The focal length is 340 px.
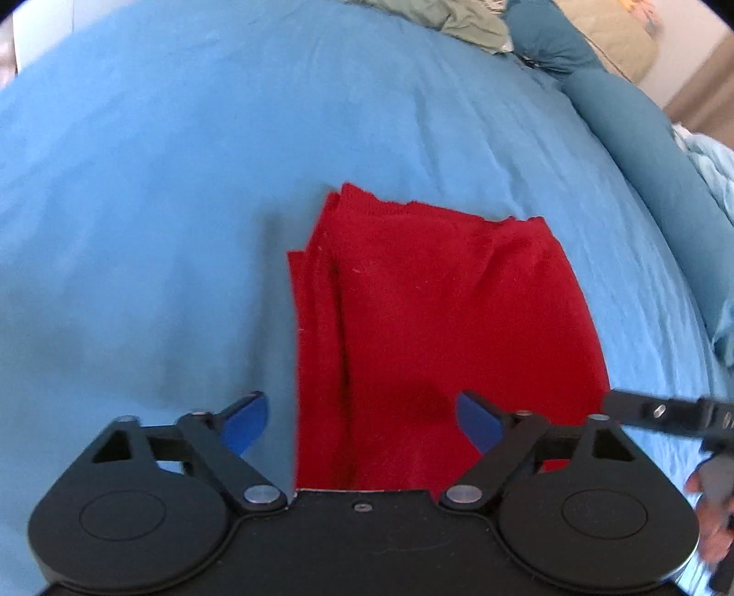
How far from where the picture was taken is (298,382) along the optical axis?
0.15 meters

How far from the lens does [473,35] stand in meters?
0.67

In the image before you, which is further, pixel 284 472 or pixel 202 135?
pixel 202 135

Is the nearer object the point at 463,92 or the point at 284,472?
the point at 284,472

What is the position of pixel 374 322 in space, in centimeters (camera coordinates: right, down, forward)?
(0.5, 0.2, 17.1)

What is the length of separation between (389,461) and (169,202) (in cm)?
19.1

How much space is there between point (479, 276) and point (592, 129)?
2.924 ft

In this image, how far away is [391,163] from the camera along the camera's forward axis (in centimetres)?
26.2

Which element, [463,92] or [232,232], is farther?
[463,92]

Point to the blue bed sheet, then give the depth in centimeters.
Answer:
(160,183), 17.9 centimeters

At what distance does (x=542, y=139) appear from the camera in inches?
17.78

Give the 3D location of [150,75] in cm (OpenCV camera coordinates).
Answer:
(-21.1, -23.9, 22.1)

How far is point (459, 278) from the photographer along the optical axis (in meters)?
0.20

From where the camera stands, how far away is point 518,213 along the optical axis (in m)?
0.30

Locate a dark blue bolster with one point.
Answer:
[642, 137]

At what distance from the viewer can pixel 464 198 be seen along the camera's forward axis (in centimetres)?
27.5

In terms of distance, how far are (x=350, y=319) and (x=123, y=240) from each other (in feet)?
0.45

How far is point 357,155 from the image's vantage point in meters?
0.25

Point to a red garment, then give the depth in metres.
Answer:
[436, 316], 0.183 metres

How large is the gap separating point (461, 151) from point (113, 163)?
0.32 metres
